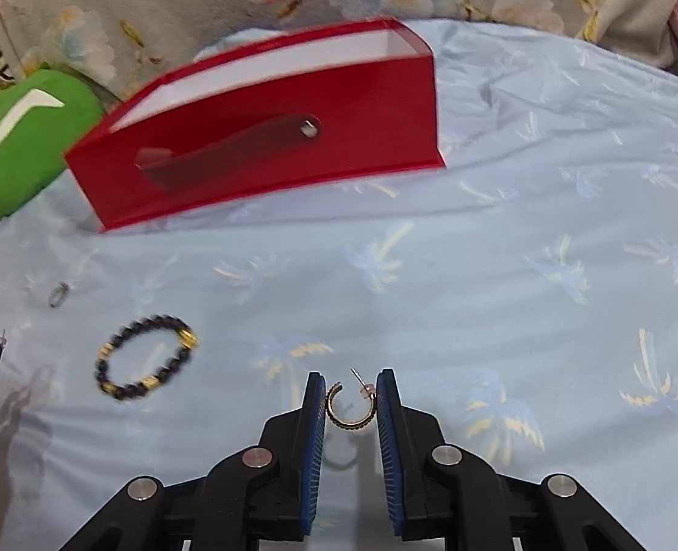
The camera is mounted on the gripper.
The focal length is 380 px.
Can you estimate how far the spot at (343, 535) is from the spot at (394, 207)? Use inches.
7.8 inches.
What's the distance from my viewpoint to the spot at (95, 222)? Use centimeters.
34.2 centimeters.
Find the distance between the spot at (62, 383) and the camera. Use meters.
0.194 meters.
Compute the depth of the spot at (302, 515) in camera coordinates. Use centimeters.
6.3 centimeters.
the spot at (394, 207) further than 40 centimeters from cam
No.
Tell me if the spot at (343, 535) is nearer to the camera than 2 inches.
No.
